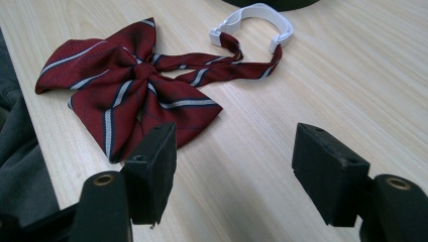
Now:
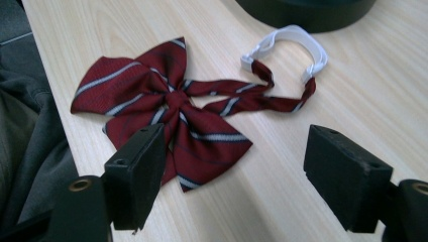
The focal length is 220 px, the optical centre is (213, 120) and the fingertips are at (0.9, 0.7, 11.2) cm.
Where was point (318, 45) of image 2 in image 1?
[283, 18]
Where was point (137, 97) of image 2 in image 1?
[105, 71]
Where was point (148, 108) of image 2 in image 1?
[116, 80]
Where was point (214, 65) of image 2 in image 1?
[183, 42]
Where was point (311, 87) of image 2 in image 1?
[278, 53]
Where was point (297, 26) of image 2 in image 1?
[263, 3]
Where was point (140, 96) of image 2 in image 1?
[108, 70]
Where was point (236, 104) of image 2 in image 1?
[206, 74]
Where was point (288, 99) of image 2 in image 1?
[255, 65]
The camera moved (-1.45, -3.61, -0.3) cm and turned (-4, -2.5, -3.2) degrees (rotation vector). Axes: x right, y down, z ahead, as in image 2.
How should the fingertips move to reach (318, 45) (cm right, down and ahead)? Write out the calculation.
In image 1: (283, 18)
Lens distortion: small
Corrected for the turn = (283, 18) rotated by (4, 2.5, 3.2) degrees = (303, 1)
Parallax in y = 1 - 45 = -44 px
Pixels from centre = 1 - 120 = -119 px
Depth = (focal length × move down - pixels from centre × move ahead) / parallax = (220 × (-3.61) - (-119) × (-0.3)) / (-44) = (-794.2 - 35.7) / (-44) = -829.9 / (-44) = 18.9 cm
Right of the camera ≈ 9.1 cm
Down from the camera ≈ -6.6 cm
From the fingertips = (right, down, depth) - fingertips = (9.1, -6.6, 18.9) - (0.9, 0.7, 11.2) = (8.2, -7.3, 7.7) cm
Between the fingers? no
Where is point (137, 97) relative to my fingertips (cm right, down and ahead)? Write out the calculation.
In image 1: (105, 71)
Lens distortion: small
Corrected for the turn = (105, 71) rotated by (4, 2.5, 3.2) degrees = (118, 50)
Parallax in y = 50 - 97 = -47 px
Pixels from centre = 50 - 120 = -70 px
Depth = (focal length × move down - pixels from centre × move ahead) / parallax = (220 × (-3.61) - (-70) × (-0.3)) / (-47) = (-794.2 - 21) / (-47) = -815.2 / (-47) = 17.3 cm
Right of the camera = (x - centre x) × depth / focal length = (137 - 213) × 17.3 / 220 = -6.0 cm
Down from the camera = (y - centre y) × depth / focal length = (97 - 120) × 17.3 / 220 = -1.8 cm
From the fingertips = (right, down, depth) - fingertips = (-6.0, -1.8, 17.3) - (0.9, 0.7, 11.2) = (-6.9, -2.5, 6.1) cm
Between the fingers? no
